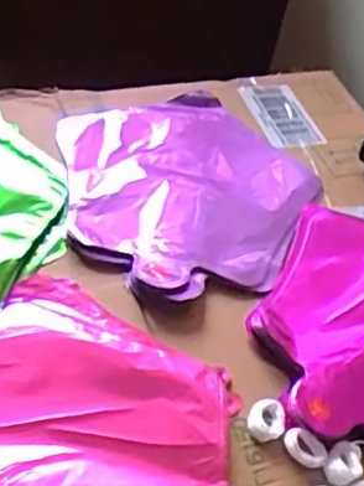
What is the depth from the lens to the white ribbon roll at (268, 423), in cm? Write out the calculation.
Edges: (265, 398), (265, 442)
Real size parallel to the image plane: about 3.0 cm
Size in the image = 442 - 398 = 44 px
Focal length: about 730 px
Depth = focal length * real size / size in the image = 730 * 3.0 / 44 = 49.8 cm
